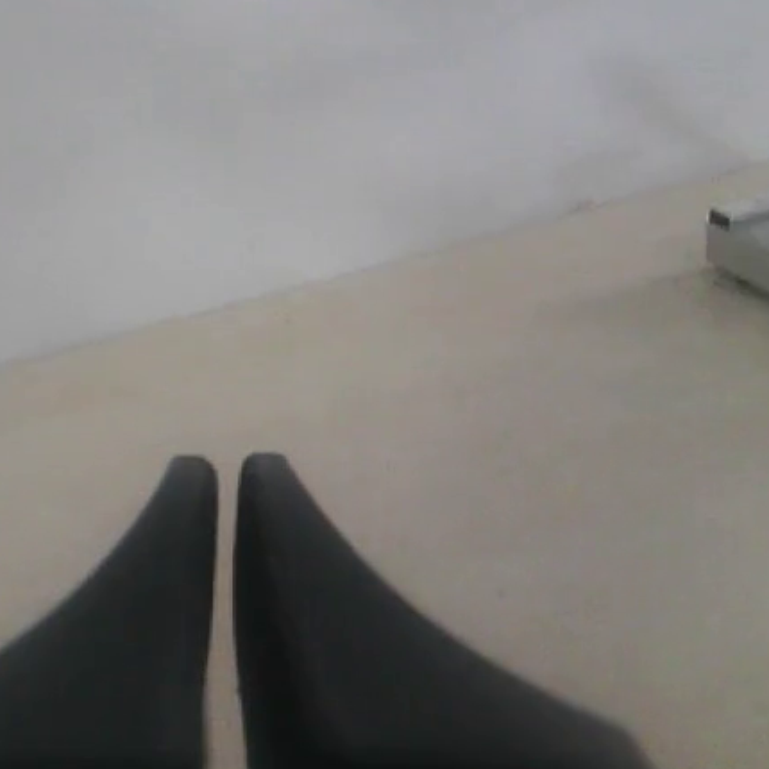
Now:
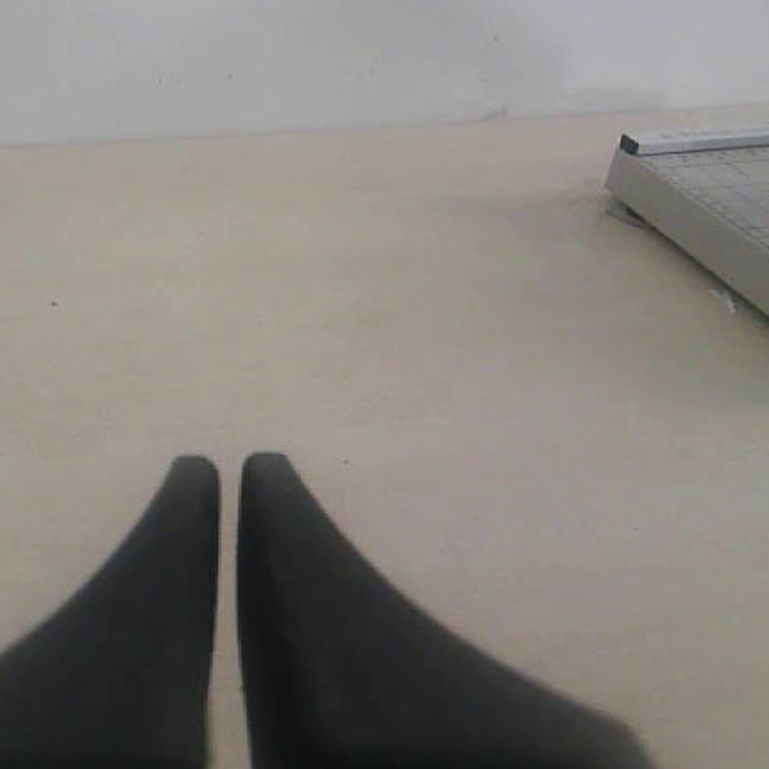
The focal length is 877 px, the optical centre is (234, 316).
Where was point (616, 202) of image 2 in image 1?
[721, 273]
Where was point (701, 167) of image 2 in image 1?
out of view
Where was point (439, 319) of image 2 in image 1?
[561, 431]
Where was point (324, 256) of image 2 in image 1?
[436, 386]
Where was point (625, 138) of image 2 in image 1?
[713, 213]
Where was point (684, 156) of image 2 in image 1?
out of view
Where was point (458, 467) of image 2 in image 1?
[608, 589]
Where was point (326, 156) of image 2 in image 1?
[421, 282]
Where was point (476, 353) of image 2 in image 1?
[605, 462]
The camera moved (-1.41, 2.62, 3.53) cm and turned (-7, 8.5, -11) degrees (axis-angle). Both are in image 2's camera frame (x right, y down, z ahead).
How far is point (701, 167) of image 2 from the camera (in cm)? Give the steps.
In image 1: out of view, so can't triangulate
Depth by eye ≈ 54.9 cm
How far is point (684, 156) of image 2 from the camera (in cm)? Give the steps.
In image 1: out of view, so can't triangulate
Depth by eye ≈ 56.3 cm
